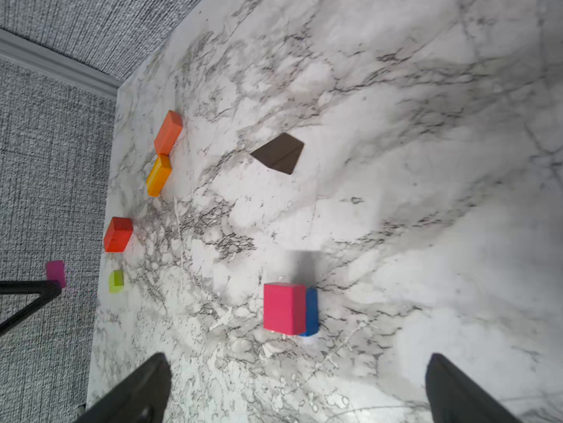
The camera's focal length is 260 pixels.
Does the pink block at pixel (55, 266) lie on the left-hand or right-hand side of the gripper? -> For the pink block at pixel (55, 266), it's left.
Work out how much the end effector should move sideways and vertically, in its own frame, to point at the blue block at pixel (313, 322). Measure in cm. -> Aligning the claw with the blue block at pixel (313, 322) in the gripper's own frame takes 1.2 centimeters to the right and 6.2 centimeters down.
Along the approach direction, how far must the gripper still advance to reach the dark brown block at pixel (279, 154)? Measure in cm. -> 15.5 centimeters more.
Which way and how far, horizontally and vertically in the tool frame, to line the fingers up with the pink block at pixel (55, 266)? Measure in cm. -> To center the pink block at pixel (55, 266) on the tool axis, the gripper moves 27.6 centimeters to the left and 9.3 centimeters down.
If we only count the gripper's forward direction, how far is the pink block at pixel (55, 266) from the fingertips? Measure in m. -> Close to 0.186 meters.
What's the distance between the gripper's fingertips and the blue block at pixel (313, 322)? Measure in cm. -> That's about 10.0 centimeters.
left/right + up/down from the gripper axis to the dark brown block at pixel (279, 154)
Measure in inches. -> It's 0.5 inches to the left and 1.4 inches up in the gripper's frame.
